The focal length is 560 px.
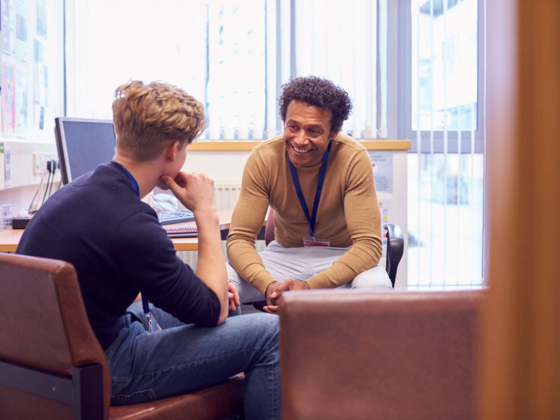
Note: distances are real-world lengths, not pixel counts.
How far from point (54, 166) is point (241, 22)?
55.9 inches

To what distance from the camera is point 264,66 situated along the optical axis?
136 inches

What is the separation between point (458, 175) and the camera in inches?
136

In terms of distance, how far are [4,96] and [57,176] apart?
2.06 ft

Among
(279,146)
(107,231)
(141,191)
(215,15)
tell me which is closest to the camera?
(107,231)

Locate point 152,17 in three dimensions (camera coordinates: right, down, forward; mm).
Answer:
(-787, -1189, 3423)

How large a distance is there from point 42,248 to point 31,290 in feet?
0.67

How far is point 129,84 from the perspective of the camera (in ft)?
4.23

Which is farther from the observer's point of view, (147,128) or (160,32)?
(160,32)

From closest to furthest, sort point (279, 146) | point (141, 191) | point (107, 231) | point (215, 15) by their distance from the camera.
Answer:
point (107, 231) → point (141, 191) → point (279, 146) → point (215, 15)

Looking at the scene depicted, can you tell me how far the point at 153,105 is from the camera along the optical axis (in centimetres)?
125

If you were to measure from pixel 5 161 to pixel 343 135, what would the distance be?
1.42 metres

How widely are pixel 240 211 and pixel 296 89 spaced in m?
0.48

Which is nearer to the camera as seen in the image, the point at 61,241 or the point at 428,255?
the point at 61,241

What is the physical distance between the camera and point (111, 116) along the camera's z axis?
132 inches

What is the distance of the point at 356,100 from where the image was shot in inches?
136

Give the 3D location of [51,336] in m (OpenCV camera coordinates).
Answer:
(-0.40, 0.22, 0.97)

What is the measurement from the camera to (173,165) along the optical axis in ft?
4.47

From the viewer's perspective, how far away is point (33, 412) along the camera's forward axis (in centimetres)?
106

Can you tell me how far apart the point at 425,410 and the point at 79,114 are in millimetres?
3145

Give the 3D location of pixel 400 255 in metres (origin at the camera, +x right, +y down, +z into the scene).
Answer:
(0.45, 0.17, 2.06)

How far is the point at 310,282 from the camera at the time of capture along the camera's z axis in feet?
6.05

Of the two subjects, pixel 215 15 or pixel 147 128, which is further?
pixel 215 15
